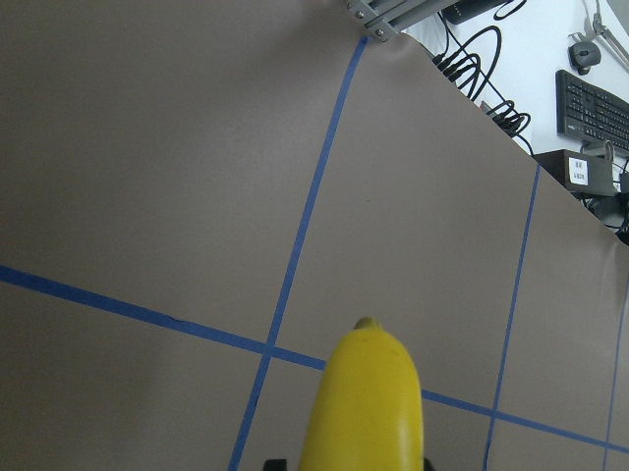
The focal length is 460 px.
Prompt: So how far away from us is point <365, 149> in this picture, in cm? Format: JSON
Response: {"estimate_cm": 51.3}

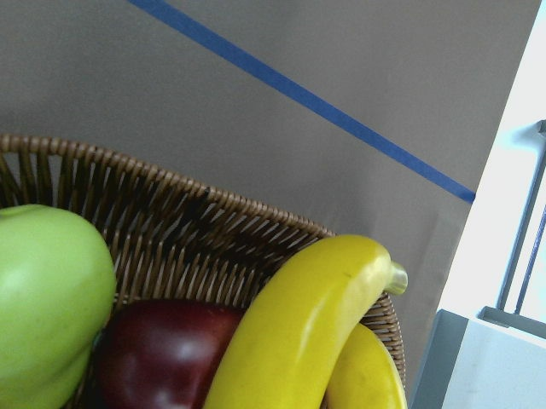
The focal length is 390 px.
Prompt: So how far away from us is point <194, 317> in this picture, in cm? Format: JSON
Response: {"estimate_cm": 17.2}

